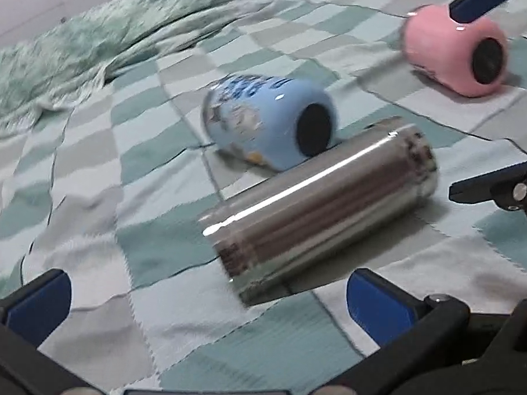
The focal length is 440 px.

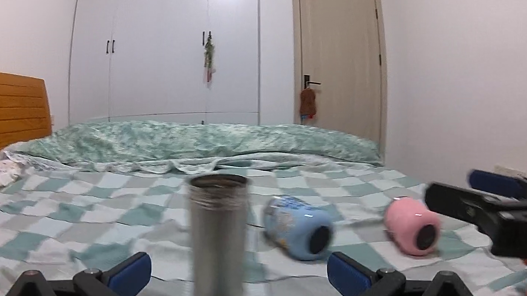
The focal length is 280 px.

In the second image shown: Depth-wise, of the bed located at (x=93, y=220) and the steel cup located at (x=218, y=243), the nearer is the steel cup.
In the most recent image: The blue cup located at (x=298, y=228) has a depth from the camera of 15.1in.
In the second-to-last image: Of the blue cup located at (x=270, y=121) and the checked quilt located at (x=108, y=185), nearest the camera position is the blue cup.
